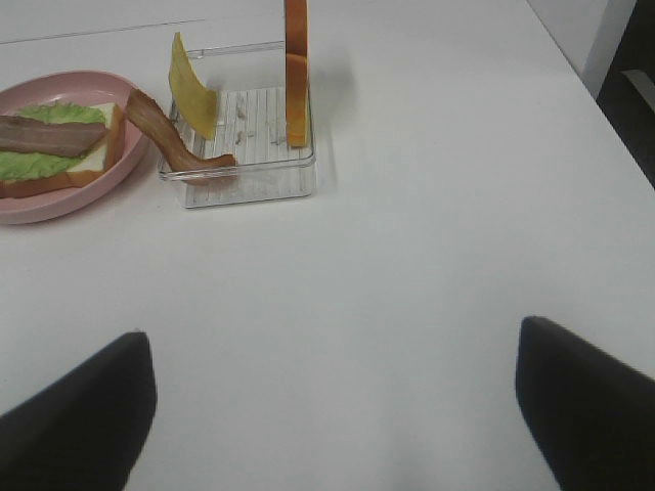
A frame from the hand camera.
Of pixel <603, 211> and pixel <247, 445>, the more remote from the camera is pixel <603, 211>.
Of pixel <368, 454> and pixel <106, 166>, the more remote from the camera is pixel <106, 166>.
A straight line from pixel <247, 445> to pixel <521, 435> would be 171 mm long.
